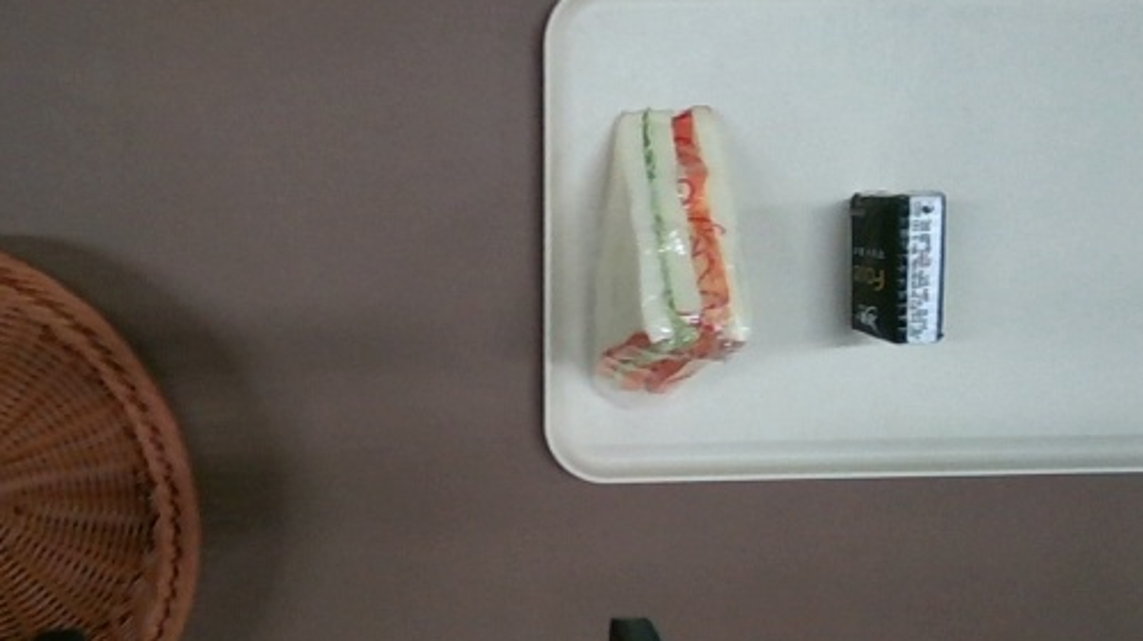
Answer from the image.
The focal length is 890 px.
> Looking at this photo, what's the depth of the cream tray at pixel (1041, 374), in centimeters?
49.2 centimeters
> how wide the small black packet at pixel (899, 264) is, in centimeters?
4.5 centimeters
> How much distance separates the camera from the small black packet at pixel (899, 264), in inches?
16.9 inches
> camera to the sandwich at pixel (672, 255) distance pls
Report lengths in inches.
15.7 inches
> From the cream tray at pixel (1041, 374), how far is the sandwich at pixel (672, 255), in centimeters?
25.3 centimeters
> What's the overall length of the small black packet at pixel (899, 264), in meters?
0.073 meters
